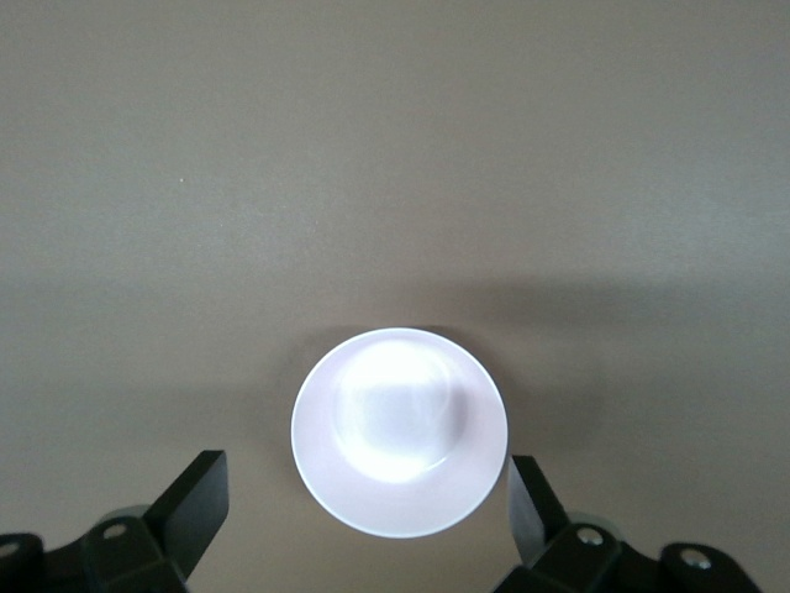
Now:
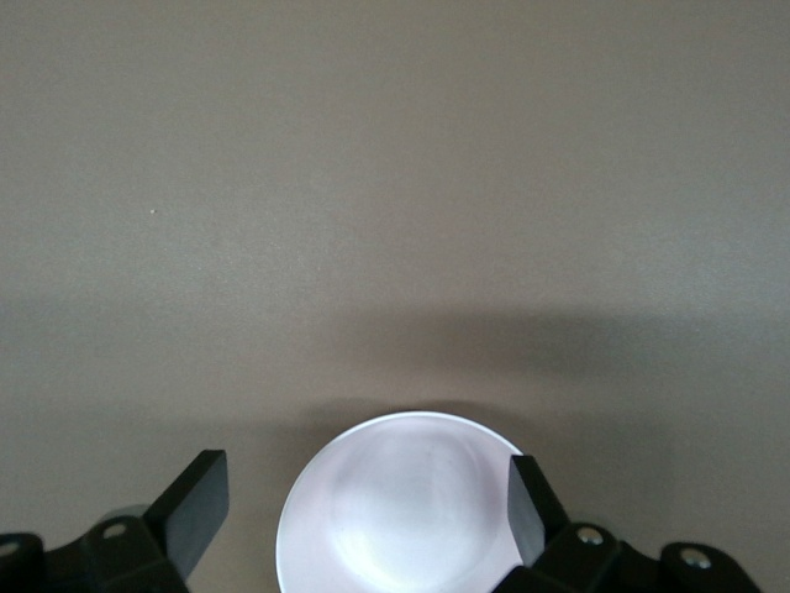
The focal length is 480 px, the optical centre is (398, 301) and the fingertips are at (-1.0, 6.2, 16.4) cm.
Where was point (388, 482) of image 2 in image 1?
[377, 389]
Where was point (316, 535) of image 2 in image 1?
[322, 429]
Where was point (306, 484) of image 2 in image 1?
[312, 389]
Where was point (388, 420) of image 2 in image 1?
[376, 339]
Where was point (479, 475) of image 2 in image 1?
[450, 386]
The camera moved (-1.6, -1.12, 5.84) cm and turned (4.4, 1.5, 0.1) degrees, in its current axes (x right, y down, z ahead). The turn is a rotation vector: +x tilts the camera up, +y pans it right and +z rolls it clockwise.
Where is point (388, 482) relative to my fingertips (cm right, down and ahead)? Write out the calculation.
Match in image 1: (377, 389)
Lens distortion: small
Without the rotation = (377, 389) rotated by (-4.4, -1.5, -0.1) degrees = (364, 428)
Shift in y = 428 - 482 = -54 px
Pixels from centre = 428 - 301 = 127 px
Depth = (focal length * move down - pixels from centre * move ahead) / shift = (480 * (-1.12) - 127 * 5.84) / (-54) = (-537.6 - 741.68) / (-54) = -1279.28 / (-54) = 23.7 cm
Right of the camera = (x - centre x) * depth / focal length = (388 - 398) * 23.7 / 480 = -0.5 cm
Down from the camera = (y - centre y) * depth / focal length = (482 - 301) * 23.7 / 480 = 8.9 cm
Offset = (right, down, depth) - fingertips = (-0.5, 8.9, 23.7) - (-1.0, 6.2, 16.4) = (0.5, 2.7, 7.3) cm
If I closed now, would that point be between the fingertips? no
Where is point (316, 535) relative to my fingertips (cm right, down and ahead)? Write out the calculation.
Match in image 1: (322, 429)
Lens distortion: small
Without the rotation = (322, 429) rotated by (-4.4, -1.5, -0.1) degrees = (307, 470)
Shift in y = 470 - 535 = -65 px
Pixels from centre = 470 - 301 = 169 px
Depth = (focal length * move down - pixels from centre * move ahead) / shift = (480 * (-1.12) - 169 * 5.84) / (-65) = (-537.6 - 986.96) / (-65) = -1524.56 / (-65) = 23.5 cm
Right of the camera = (x - centre x) * depth / focal length = (316 - 398) * 23.5 / 480 = -4.0 cm
Down from the camera = (y - centre y) * depth / focal length = (535 - 301) * 23.5 / 480 = 11.5 cm
Offset = (right, down, depth) - fingertips = (-4.0, 11.5, 23.5) - (-1.0, 6.2, 16.4) = (-3.0, 5.3, 7.1) cm
If I closed now, would that point be between the fingertips? no
